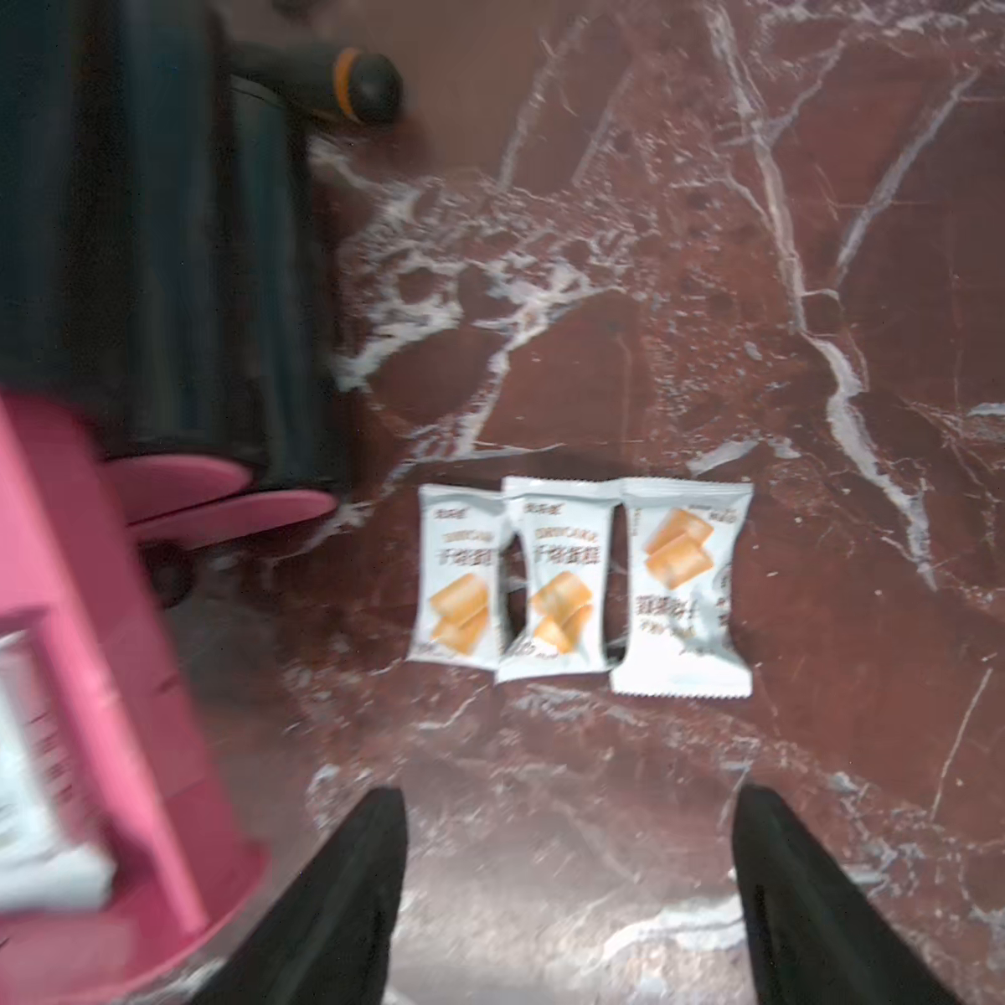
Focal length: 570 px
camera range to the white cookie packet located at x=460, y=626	25.0 centimeters
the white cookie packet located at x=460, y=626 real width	3.7 centimeters
